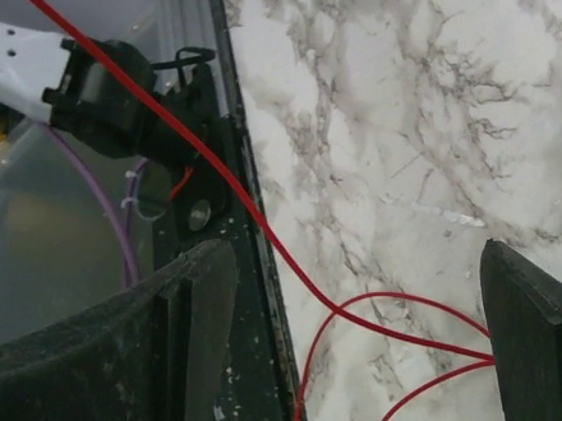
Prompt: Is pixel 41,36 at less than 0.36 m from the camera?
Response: No.

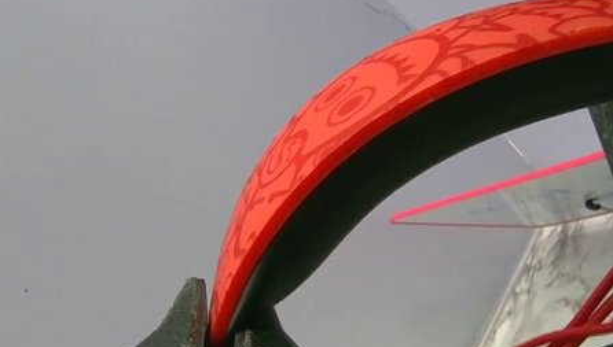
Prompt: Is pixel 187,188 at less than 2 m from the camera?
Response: Yes.

